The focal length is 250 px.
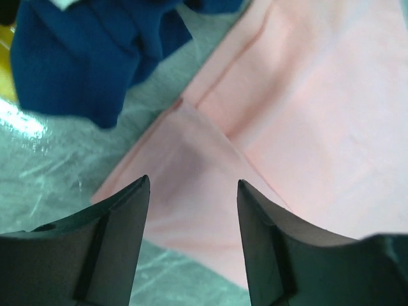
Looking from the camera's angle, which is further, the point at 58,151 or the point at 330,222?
the point at 330,222

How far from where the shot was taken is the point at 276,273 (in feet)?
0.232

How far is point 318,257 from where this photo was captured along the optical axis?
0.150 ft

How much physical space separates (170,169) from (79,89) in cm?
12.1

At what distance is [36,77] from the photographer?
0.104 metres

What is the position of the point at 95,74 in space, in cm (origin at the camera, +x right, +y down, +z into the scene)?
(-4.8, -3.5, 10.9)

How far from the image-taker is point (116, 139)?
0.193 m

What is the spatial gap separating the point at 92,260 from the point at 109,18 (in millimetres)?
97

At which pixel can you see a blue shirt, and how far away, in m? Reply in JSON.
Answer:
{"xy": [83, 57], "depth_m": 0.105}

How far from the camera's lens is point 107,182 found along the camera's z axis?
7.98 inches

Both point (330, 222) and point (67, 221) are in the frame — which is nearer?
point (67, 221)

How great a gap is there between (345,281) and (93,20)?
0.122 meters

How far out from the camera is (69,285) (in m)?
0.065

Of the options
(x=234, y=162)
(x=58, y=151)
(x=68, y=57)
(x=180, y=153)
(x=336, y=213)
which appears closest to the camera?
(x=68, y=57)

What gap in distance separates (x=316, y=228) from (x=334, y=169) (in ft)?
0.842

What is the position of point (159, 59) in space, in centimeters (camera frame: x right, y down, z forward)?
(-2.6, -5.6, 14.5)

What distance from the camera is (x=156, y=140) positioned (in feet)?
0.676

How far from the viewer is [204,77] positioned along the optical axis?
0.202 meters
